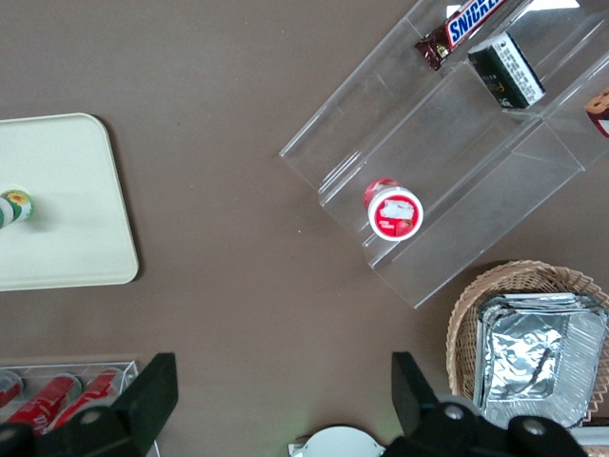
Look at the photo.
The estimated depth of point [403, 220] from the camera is 15 in.
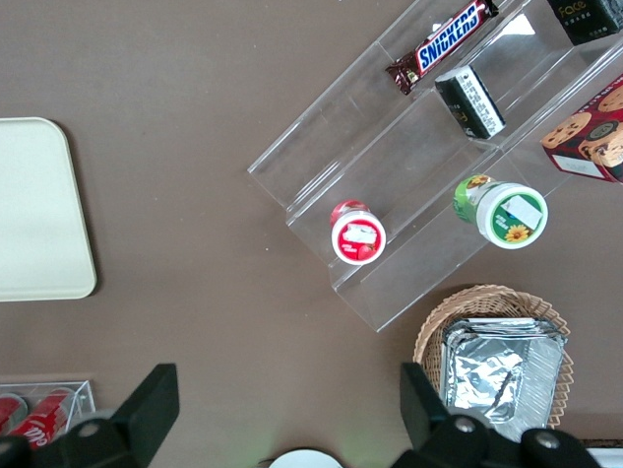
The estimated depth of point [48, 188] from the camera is 21 in.
